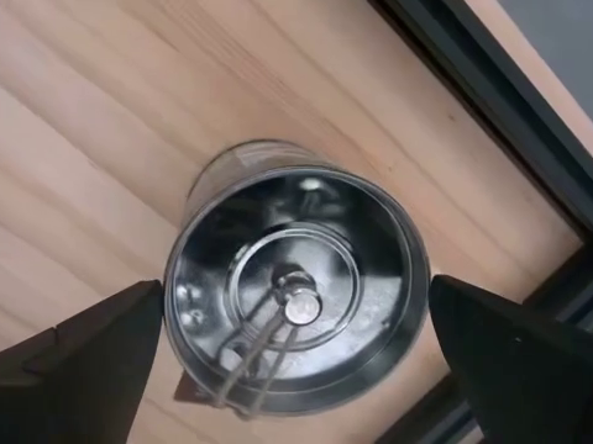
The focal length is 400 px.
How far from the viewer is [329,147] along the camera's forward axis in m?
0.198

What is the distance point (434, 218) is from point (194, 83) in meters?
0.141

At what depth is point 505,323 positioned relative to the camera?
8.1 cm

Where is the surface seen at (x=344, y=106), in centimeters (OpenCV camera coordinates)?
(2.2, -5.5, 19.5)

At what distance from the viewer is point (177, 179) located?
185mm

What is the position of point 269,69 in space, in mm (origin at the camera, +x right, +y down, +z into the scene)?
(-12, -69, 181)

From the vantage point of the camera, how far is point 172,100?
0.176 meters

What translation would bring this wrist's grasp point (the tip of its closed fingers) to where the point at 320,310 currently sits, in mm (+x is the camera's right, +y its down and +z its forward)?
(6, 7, 10)

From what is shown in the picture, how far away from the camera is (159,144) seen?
180mm

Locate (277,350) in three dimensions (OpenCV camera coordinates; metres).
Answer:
(-0.006, 0.041, 0.127)

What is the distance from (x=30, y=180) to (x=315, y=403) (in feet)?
0.512

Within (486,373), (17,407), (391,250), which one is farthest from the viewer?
(391,250)

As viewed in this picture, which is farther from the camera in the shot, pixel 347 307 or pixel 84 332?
pixel 347 307

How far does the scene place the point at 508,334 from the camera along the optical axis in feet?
0.263

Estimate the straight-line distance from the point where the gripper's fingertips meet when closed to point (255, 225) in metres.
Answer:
0.023

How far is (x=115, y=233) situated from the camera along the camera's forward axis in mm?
186

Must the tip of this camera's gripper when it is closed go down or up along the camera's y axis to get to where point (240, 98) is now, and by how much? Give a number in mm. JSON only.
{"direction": "up", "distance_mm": 76}

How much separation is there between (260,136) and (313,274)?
0.089m

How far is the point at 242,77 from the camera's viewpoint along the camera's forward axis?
0.179 metres

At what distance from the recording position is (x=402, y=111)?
0.659 ft

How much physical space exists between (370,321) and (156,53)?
14.1 cm

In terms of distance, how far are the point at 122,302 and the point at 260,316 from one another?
0.049 metres

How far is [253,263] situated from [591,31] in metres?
0.271

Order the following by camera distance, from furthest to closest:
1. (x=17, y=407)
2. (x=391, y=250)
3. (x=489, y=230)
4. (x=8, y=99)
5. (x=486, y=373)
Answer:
(x=489, y=230) > (x=8, y=99) > (x=391, y=250) > (x=486, y=373) > (x=17, y=407)

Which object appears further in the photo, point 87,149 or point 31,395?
point 87,149

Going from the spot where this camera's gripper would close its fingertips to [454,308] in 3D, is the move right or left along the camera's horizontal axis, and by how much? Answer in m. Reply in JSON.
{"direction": "right", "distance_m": 0.036}

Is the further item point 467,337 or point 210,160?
point 210,160
